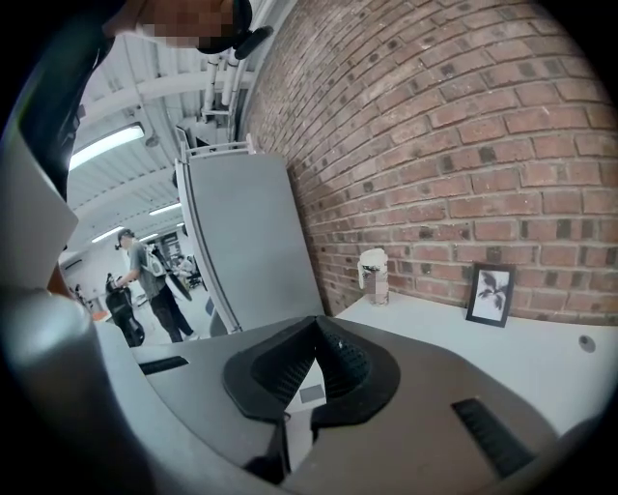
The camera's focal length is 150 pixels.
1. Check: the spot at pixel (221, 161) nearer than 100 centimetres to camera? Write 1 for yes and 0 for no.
1
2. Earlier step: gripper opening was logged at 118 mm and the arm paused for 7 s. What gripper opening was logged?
118 mm
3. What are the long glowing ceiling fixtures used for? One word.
Lighting
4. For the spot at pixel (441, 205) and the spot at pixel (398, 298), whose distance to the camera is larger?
The spot at pixel (398, 298) is further.
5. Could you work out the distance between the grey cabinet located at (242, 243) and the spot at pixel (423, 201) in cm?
Around 70.2 centimetres, point to point.
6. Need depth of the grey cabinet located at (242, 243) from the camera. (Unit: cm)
I'd say 62.9 centimetres.
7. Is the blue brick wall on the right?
It's on the right, but reddish-brown, not blue.
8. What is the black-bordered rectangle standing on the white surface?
A framed picture
